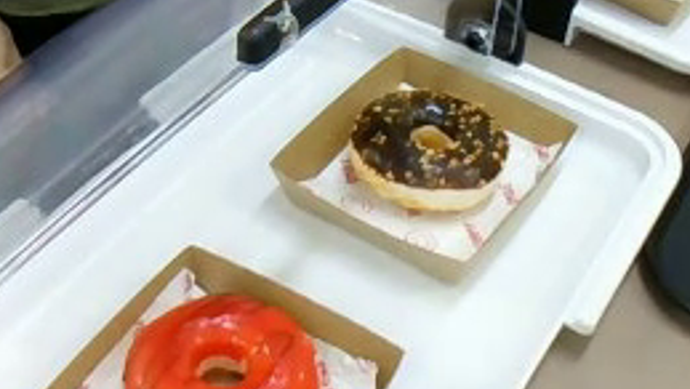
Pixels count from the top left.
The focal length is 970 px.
Looking at a see-through print of this image from the printed side, is the chocolate-iced donut at column 430, row 150 to the right or left of the red-iced donut at column 225, row 382?
A: right
B: left
A
Reading this image like a line of English text, which would you reach first, the red-iced donut at column 225, row 382 or the chocolate-iced donut at column 430, row 150?
A: the chocolate-iced donut
B: the red-iced donut
B
Sorting the chocolate-iced donut at column 430, row 150 and the red-iced donut at column 225, row 382 by pixel row counted from the top, largest first, which ends up first in the list: the chocolate-iced donut at column 430, row 150 or the red-iced donut at column 225, row 382?
A: the chocolate-iced donut
B: the red-iced donut
B
